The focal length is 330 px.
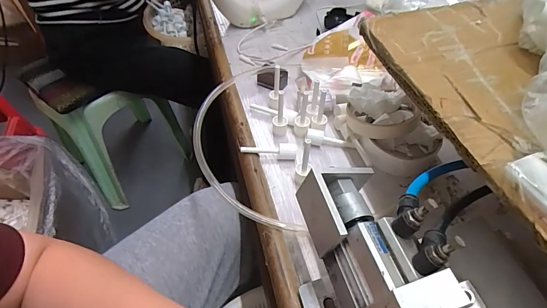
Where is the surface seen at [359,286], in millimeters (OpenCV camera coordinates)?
(58, 89, 224)

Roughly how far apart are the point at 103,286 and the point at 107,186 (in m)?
0.935

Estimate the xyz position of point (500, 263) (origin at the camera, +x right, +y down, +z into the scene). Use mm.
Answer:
(167, 81, 246)

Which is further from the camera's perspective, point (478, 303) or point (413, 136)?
point (413, 136)

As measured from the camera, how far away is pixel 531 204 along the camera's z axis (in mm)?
186

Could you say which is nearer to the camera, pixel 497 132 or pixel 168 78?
pixel 497 132

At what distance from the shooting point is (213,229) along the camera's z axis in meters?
0.408

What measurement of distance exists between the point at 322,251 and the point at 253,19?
1.446 feet

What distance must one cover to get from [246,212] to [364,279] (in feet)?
0.442

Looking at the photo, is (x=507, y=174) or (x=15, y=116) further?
(x=15, y=116)

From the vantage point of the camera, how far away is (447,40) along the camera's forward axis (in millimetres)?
309

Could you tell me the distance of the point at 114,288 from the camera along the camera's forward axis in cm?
24.3

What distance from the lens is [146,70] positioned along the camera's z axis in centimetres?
86.5

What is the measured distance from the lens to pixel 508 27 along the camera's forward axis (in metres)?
0.322

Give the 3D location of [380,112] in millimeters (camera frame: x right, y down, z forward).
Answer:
(125, -48, 388)

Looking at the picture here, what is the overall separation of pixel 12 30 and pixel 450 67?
5.896 ft

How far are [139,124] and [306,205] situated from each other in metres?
1.281

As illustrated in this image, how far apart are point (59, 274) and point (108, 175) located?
85.5 centimetres

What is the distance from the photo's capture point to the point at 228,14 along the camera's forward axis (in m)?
0.563

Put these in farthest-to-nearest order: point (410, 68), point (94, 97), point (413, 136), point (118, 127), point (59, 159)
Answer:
point (118, 127)
point (94, 97)
point (59, 159)
point (413, 136)
point (410, 68)

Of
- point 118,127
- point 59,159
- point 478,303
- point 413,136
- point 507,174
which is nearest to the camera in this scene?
point 507,174

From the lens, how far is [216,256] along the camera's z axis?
1.314 feet

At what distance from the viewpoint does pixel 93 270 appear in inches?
10.30
